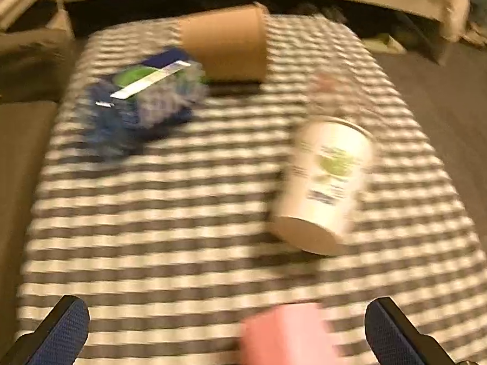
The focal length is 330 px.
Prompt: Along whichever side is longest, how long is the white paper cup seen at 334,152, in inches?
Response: 3.9 inches.

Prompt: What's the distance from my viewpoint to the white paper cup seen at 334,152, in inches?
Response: 8.6 inches.

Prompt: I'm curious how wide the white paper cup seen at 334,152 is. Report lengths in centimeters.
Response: 5.3 centimeters.

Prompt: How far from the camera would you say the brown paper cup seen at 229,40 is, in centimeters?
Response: 29.4 centimeters.

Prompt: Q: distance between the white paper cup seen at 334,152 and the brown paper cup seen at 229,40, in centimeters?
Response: 16.1 centimeters.

